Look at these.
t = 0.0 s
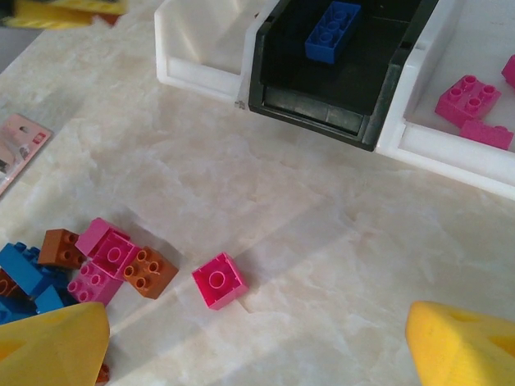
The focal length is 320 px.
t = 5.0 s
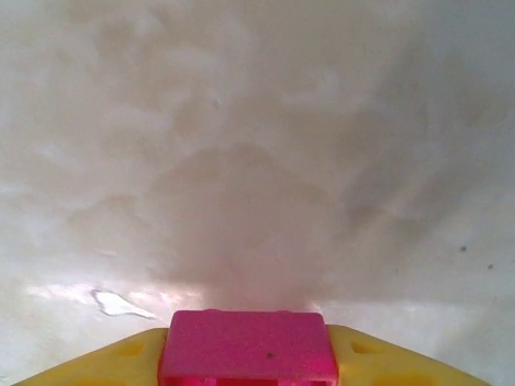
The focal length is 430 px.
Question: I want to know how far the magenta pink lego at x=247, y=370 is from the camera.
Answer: The depth is 7.3 cm.

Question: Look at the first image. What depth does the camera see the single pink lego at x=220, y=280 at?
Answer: The depth is 24.8 cm.

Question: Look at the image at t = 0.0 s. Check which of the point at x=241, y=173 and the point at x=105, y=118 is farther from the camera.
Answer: That would be the point at x=105, y=118.

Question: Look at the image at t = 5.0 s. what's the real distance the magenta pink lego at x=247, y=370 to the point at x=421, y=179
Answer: About 5.8 cm, straight-line.

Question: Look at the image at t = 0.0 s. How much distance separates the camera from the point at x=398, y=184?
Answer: 26.5 cm.

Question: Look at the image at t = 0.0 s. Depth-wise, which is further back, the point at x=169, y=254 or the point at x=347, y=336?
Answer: That's the point at x=169, y=254.

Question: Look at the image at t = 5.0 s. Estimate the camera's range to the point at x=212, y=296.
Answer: I'd estimate 11.1 cm.

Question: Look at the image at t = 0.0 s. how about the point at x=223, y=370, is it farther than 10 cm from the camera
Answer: Yes.

